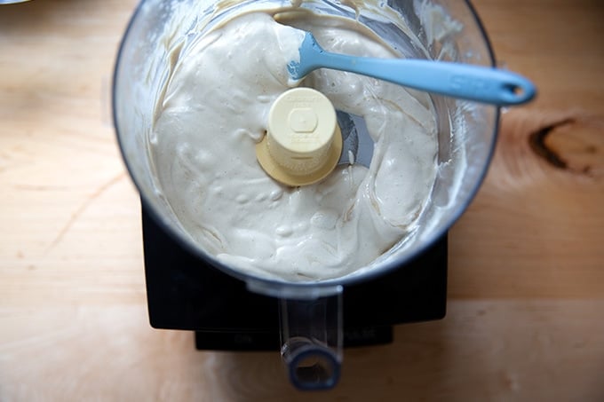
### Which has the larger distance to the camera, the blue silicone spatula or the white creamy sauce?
It would be the white creamy sauce.

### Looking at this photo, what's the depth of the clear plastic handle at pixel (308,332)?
0.494 meters, roughly.

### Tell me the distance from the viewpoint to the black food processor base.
It's about 0.568 meters away.

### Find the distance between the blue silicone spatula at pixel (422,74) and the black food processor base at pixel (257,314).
Around 0.191 meters, point to point.

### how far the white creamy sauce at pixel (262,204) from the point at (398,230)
About 0.090 meters.

